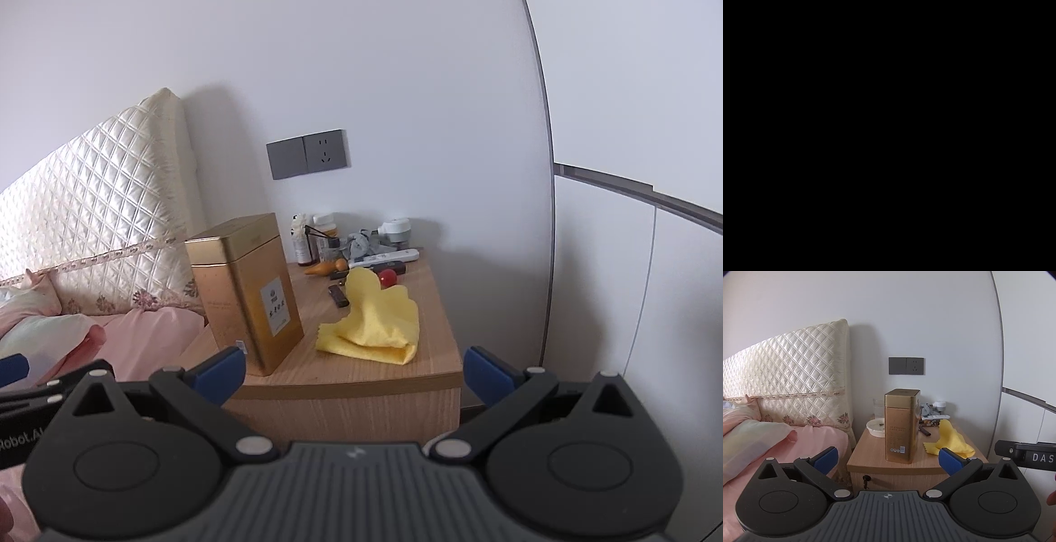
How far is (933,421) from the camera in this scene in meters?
0.628

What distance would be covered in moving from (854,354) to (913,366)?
0.898ft

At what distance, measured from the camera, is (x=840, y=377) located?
0.577m

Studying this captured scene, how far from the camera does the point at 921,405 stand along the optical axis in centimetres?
68.2

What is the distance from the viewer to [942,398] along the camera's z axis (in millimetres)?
707

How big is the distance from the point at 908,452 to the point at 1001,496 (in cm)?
30.3

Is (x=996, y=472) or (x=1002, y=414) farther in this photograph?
(x=1002, y=414)

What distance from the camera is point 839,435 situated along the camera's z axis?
1.878ft

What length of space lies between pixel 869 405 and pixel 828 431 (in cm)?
23.8

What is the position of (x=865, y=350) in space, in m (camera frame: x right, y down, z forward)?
(-0.113, -0.274, 0.641)

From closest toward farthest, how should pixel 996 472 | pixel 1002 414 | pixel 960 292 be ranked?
pixel 996 472 → pixel 960 292 → pixel 1002 414

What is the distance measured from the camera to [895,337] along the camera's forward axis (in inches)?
24.38

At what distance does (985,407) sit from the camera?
2.307ft

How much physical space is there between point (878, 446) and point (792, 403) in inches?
17.98

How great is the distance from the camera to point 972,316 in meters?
0.558

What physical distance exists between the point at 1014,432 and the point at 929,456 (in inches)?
19.94

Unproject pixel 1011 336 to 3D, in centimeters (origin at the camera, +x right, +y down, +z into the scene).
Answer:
(58.1, -36.2, 49.8)

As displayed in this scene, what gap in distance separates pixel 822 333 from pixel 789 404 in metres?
0.354

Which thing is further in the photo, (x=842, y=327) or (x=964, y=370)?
(x=964, y=370)

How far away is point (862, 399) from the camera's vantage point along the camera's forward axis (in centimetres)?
71.6

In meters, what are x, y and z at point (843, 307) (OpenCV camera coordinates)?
(-0.222, -0.481, 0.567)

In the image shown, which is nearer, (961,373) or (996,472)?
(996,472)

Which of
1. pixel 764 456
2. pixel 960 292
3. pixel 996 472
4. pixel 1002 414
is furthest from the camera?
pixel 1002 414
